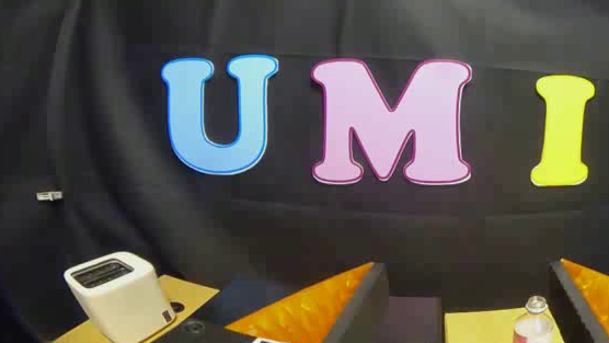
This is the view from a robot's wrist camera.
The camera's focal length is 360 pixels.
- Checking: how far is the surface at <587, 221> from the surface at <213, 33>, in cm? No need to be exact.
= 110
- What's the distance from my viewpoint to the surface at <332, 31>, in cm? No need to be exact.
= 76
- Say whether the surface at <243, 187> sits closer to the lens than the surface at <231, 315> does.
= no
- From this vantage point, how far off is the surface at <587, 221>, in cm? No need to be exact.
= 69
